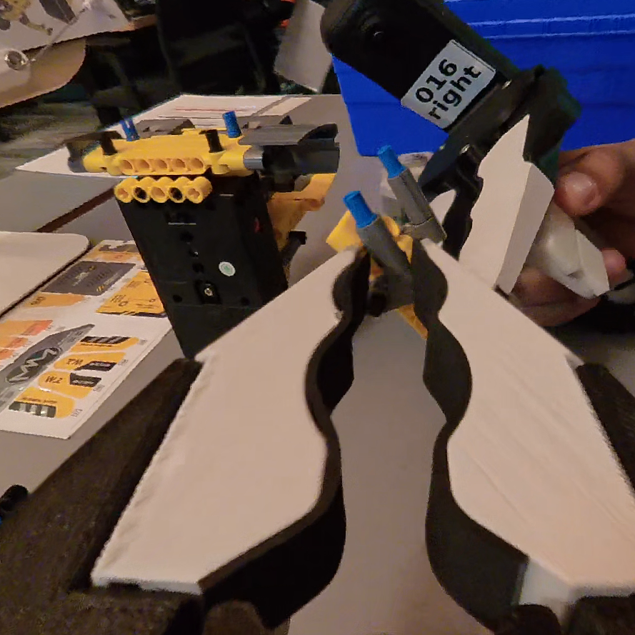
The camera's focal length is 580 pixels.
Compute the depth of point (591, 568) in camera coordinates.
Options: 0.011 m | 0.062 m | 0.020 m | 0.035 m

0.062 m

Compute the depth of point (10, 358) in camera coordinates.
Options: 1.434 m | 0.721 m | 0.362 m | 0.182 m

0.362 m

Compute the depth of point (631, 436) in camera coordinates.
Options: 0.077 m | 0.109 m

0.077 m

